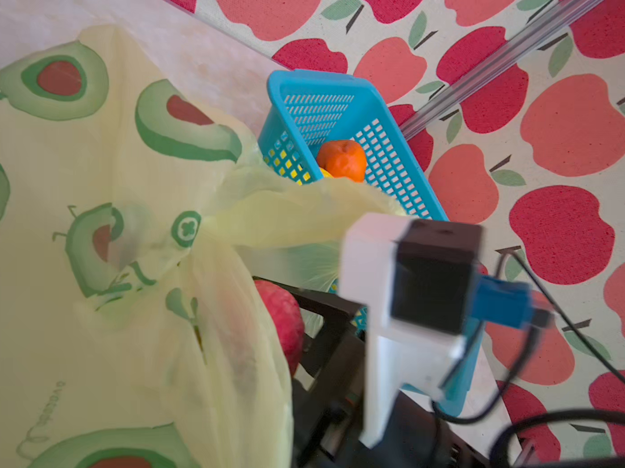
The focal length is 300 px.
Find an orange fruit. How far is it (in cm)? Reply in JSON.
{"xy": [340, 157], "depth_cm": 37.8}
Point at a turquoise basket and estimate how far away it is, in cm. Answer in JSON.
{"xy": [325, 107], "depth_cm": 38.0}
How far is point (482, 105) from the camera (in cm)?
69.3
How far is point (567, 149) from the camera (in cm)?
58.5
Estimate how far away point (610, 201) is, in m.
0.541
